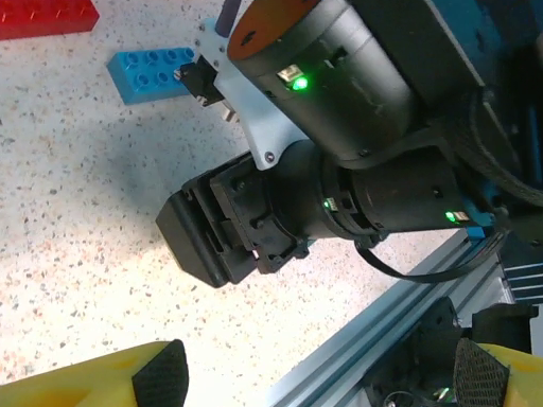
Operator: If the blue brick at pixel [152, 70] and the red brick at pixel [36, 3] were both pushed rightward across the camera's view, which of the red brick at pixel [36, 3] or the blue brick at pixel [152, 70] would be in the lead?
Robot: the blue brick
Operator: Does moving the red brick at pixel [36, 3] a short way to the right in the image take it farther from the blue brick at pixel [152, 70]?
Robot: no
